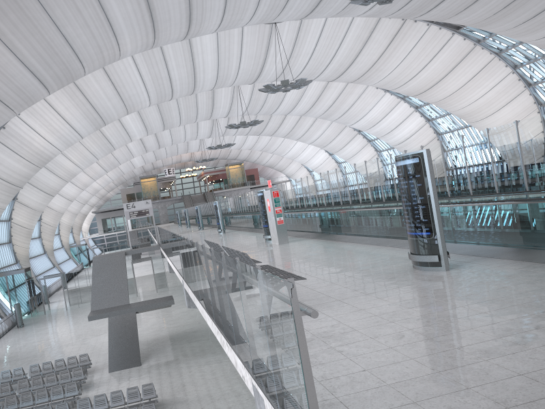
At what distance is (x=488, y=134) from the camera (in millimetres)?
12039

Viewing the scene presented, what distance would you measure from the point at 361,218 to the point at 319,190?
8504 mm

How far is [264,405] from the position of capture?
16.5 ft

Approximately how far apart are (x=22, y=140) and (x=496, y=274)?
138ft

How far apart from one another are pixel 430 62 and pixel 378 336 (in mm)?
48370

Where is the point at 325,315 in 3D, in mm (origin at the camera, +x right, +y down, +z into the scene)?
(645, 1362, 7418)

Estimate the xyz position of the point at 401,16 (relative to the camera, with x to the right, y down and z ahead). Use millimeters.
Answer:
(8234, -12019, 38391)

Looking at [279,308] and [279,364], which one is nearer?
[279,308]

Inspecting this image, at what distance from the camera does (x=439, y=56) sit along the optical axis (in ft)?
165

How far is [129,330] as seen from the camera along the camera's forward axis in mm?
30636

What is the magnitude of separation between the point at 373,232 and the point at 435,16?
27.7m

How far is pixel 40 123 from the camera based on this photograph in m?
43.8

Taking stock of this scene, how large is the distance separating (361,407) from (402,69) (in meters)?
50.7

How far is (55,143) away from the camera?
46.8 meters

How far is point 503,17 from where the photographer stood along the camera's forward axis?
37.0 meters

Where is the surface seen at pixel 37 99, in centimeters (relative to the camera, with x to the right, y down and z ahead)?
(-1236, -552, 3190)

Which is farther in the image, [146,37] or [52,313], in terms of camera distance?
[52,313]

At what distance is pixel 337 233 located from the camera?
17.7 m

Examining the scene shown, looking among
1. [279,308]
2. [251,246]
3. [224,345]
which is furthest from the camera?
[251,246]

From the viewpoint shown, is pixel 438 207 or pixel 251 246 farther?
pixel 251 246

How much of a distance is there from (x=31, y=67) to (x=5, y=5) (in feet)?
12.9

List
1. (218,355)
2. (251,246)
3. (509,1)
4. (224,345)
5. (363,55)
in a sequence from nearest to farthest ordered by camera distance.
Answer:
(224,345) < (251,246) < (218,355) < (509,1) < (363,55)

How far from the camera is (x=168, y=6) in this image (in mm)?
29382
